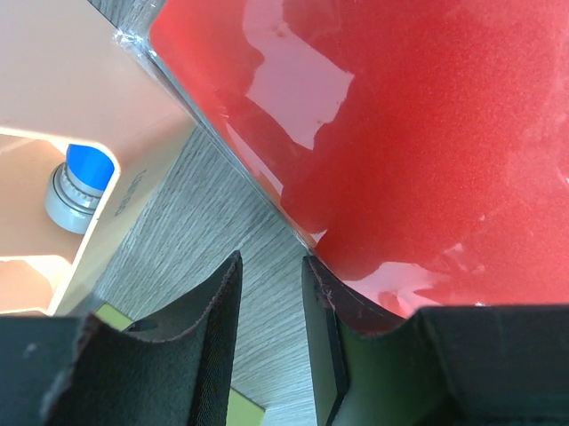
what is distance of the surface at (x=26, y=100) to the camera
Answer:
3.2 inches.
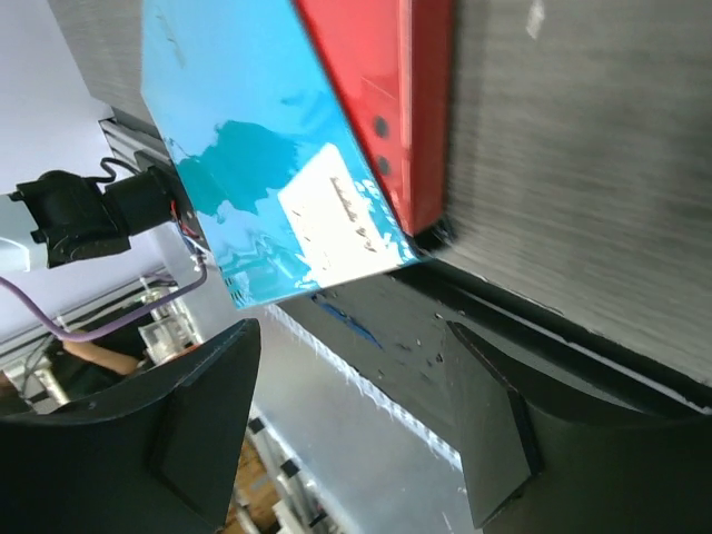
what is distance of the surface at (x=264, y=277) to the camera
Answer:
12.9 inches.
